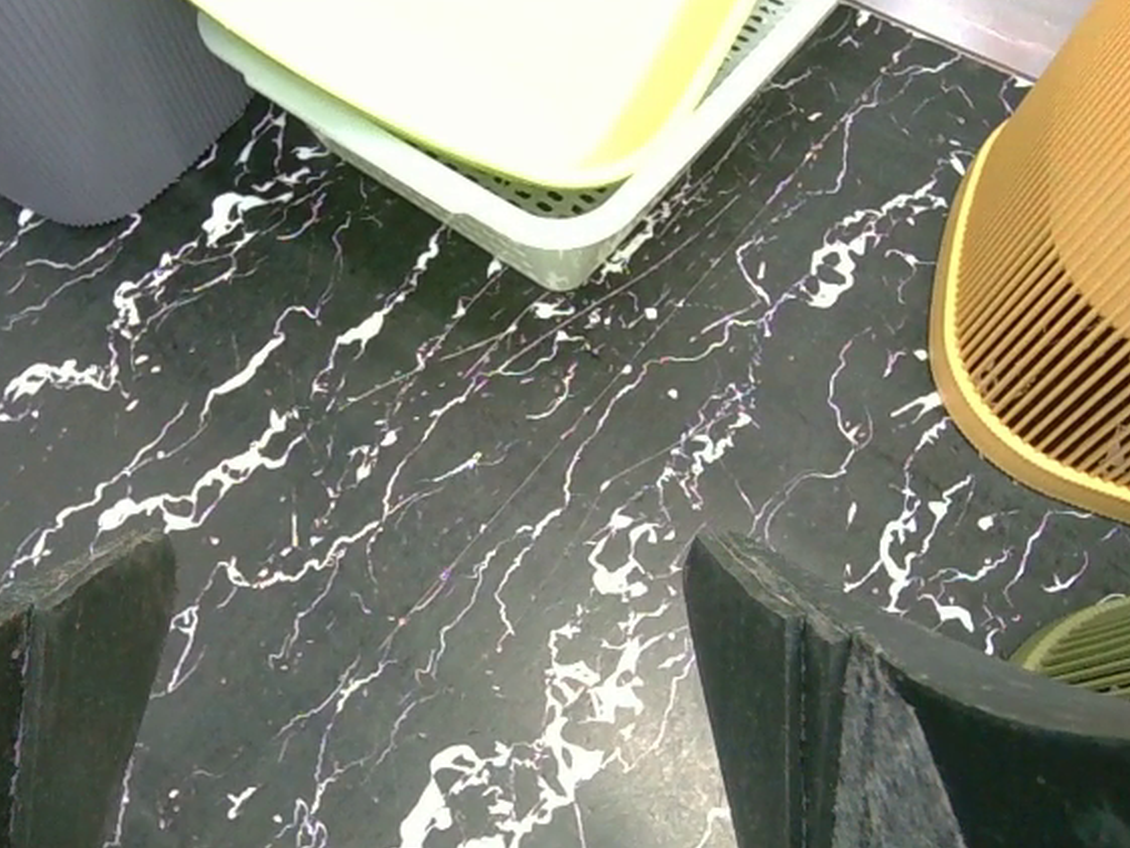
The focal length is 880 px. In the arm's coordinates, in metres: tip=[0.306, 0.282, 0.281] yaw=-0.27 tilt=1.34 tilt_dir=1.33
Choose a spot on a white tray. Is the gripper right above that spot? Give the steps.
White tray: at (548, 230)
Where the gripper would land: (530, 750)
Gap right in the picture ≈ 0.025 m
Gap up in the picture ≈ 0.193 m
Picture right, in the arm's axes = (cos(yaw), sin(yaw)) = (cos(-0.27), sin(-0.27)) = (0.964, -0.267)
Picture up, in the arm's axes = (-sin(yaw), cos(yaw)) = (0.267, 0.964)
Move = gap right · picture right + gap up · picture up = 0.025 · (0.964, -0.267) + 0.193 · (0.267, 0.964) = (0.076, 0.179) m
Goal = tip + move = (0.306, 0.282) + (0.076, 0.179) = (0.382, 0.461) m
Distance to move = √(0.076² + 0.179²) = 0.194 m
Lined up (within 0.02 m)? 0.194 ≥ 0.02, so no
